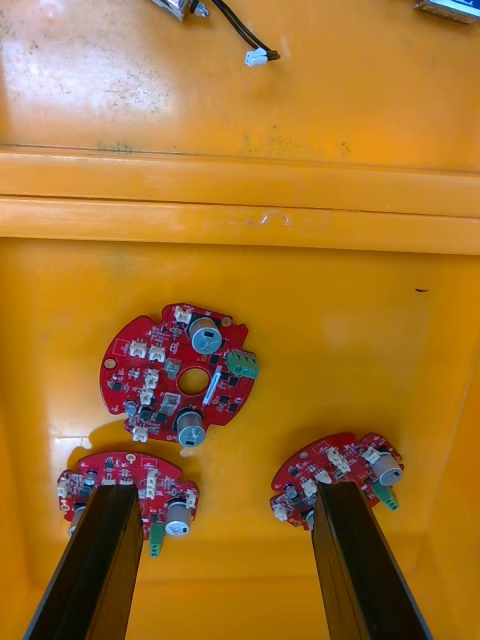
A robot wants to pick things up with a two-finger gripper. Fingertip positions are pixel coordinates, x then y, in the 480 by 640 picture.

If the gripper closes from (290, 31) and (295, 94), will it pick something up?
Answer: No

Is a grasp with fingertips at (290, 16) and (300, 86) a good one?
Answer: No

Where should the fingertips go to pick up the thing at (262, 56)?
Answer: [[258, 26], [264, 92]]

